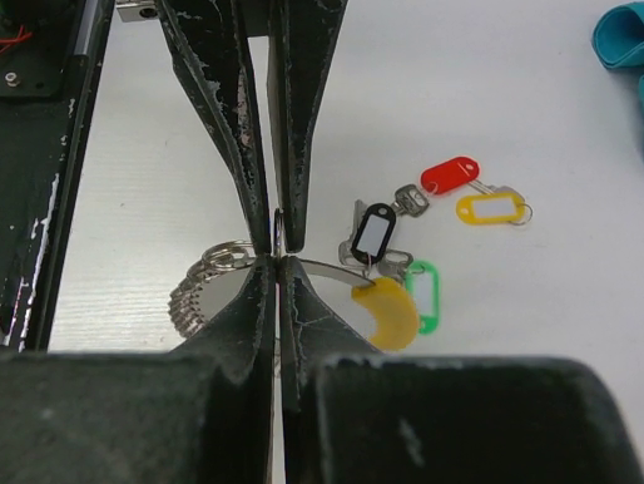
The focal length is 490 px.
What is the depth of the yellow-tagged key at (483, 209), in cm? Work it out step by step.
Real size ≈ 4.9 cm
Endpoints: (456, 212), (523, 205)
Apparent size = √((523 − 456)² + (212 − 205)²) = 67 px
Depth = focal length × real size ÷ apparent size = 490 × 4.9 ÷ 67 = 35.8 cm
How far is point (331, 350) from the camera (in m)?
0.080
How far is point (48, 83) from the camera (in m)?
0.376
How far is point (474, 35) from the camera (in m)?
0.430
